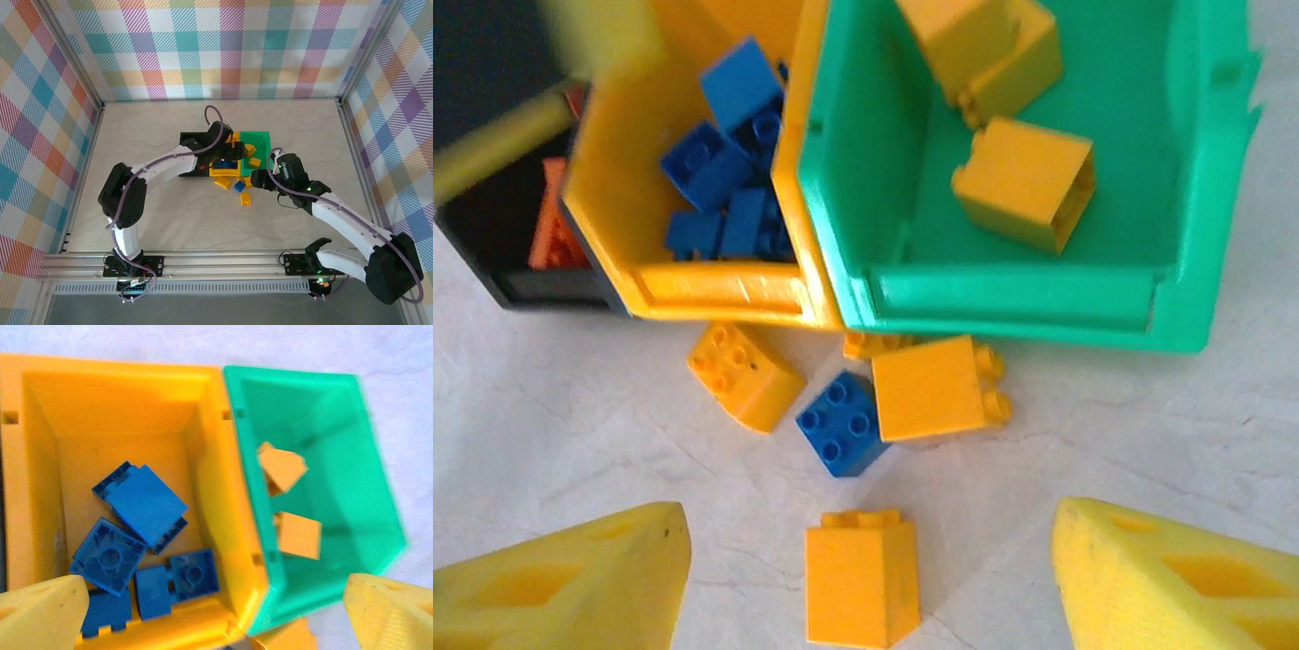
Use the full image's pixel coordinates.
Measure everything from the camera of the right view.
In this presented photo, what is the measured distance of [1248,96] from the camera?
121 millimetres

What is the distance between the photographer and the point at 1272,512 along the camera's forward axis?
6.36 inches

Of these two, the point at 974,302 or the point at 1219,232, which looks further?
the point at 974,302

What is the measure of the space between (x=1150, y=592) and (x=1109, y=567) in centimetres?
1.1

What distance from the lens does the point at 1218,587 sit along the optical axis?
70mm

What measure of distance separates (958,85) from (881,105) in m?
0.032

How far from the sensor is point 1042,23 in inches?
7.71

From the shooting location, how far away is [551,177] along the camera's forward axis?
0.306 metres

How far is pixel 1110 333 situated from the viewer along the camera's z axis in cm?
16.0

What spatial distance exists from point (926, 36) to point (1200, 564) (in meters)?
0.171

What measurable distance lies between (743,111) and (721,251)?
0.061 metres

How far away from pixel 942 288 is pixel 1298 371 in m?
0.115

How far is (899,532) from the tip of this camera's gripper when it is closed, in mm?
113

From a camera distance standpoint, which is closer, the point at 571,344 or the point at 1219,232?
the point at 1219,232

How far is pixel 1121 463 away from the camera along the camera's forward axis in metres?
0.183

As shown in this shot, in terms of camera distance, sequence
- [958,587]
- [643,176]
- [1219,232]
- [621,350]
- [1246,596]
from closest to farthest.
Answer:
[1246,596]
[1219,232]
[958,587]
[643,176]
[621,350]

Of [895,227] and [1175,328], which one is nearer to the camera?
[1175,328]

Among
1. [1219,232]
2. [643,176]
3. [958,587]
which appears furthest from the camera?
[643,176]

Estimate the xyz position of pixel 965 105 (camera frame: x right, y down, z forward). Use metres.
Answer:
(0.042, -0.089, 0.212)

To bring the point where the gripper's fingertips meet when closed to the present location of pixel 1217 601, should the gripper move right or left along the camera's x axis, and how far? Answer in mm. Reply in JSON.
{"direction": "right", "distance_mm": 38}

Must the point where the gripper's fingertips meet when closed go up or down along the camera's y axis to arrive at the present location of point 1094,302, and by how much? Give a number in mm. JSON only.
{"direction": "up", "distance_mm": 42}

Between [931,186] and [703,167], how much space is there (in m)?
0.102

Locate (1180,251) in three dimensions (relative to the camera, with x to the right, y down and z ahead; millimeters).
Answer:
(86, -20, 141)

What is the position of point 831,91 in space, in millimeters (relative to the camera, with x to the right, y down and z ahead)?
(-9, -77, 174)

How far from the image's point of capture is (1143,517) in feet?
0.263

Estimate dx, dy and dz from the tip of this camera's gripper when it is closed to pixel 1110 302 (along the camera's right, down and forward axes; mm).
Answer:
(72, -42, 63)

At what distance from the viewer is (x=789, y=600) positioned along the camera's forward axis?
227 mm
